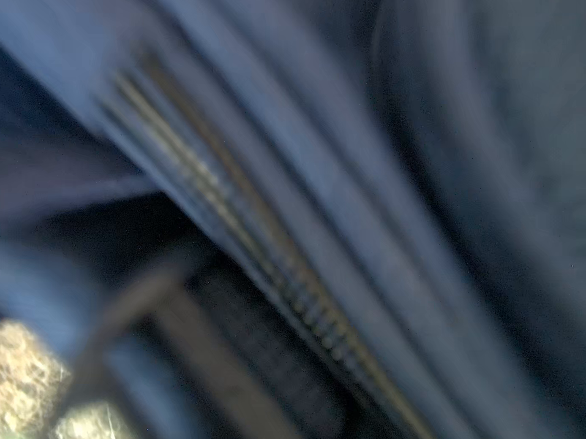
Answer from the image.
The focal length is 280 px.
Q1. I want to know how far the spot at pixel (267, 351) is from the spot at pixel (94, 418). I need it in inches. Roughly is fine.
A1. about 5 inches

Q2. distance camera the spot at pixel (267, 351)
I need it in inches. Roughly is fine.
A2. about 2 inches

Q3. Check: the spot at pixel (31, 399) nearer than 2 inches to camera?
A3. no

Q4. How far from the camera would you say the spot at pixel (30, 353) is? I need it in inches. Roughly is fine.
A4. about 5 inches

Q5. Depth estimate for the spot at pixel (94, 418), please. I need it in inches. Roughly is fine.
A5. about 5 inches

